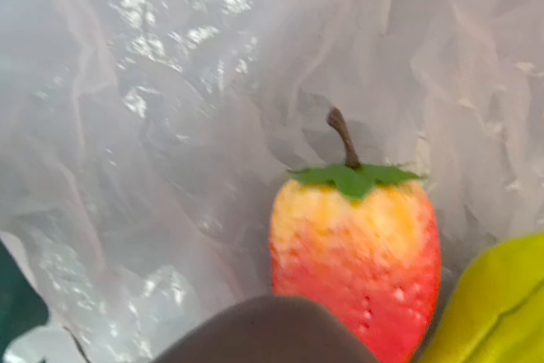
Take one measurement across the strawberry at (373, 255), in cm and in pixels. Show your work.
Real size ≈ 6.2 cm
Edges: (281, 189), (437, 301)
Size in pixels = √((437 − 281)² + (301 − 189)²) = 192 px
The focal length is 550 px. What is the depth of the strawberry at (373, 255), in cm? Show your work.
Distance = focal length × real size / size in pixels = 550 × 6.2 / 192 = 17.8 cm
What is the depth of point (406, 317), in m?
0.176
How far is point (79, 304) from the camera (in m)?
0.185
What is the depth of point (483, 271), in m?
0.186
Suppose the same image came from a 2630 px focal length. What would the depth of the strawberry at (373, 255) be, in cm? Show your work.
Distance = focal length × real size / size in pixels = 2630 × 6.2 / 192 = 84.9 cm
